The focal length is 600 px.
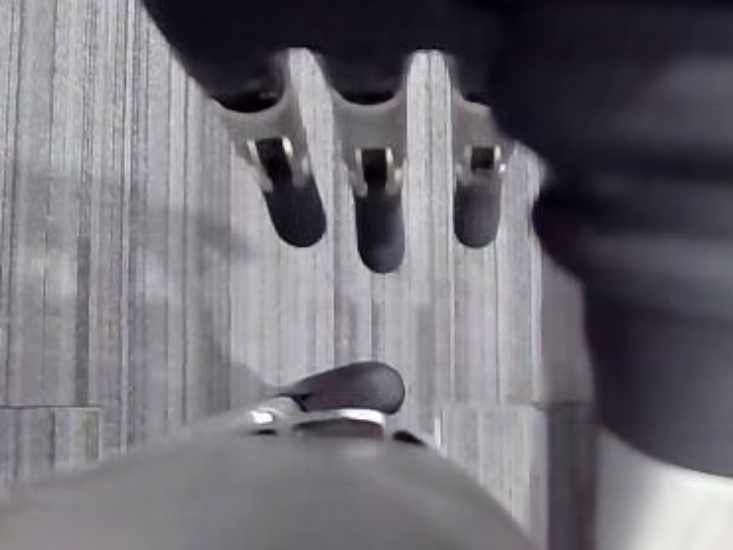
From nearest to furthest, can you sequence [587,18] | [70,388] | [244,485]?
1. [587,18]
2. [244,485]
3. [70,388]

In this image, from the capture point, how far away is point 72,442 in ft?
1.836

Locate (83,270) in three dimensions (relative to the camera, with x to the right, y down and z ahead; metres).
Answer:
(-0.255, -0.001, 0.587)

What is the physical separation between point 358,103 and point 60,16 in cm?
59.9

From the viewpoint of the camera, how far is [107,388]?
571 millimetres

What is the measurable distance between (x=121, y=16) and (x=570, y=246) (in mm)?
666

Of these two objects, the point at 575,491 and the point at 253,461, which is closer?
the point at 253,461

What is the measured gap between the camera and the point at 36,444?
1.826 ft

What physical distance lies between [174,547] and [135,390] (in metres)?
0.515

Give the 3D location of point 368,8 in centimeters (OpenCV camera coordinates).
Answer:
(0.1, -3.0, 7.4)

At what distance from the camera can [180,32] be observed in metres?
0.093

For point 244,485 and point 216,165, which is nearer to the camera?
point 244,485

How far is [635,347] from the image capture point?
58 millimetres

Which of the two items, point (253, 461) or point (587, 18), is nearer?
point (587, 18)

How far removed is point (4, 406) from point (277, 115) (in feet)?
1.769

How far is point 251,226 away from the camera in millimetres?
610

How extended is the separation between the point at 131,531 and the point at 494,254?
570 millimetres

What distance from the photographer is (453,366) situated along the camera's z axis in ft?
1.999

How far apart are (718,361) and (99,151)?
63.1 cm

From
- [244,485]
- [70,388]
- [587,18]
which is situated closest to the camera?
[587,18]

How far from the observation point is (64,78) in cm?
61.6

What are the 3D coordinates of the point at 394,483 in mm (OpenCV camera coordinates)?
(6, 43, 119)

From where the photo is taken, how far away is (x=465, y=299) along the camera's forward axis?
624mm
